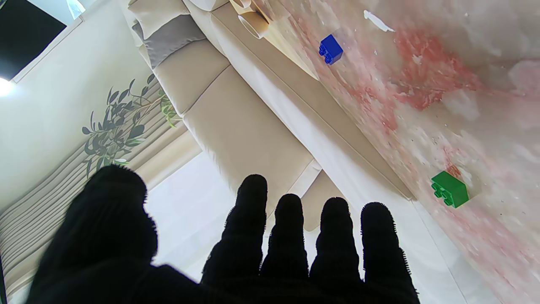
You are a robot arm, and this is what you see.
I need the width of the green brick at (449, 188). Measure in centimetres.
roughly 3.0 cm
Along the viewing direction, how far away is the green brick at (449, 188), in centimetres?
roughly 27.9 cm
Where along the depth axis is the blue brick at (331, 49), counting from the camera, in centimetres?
roughly 34.4 cm
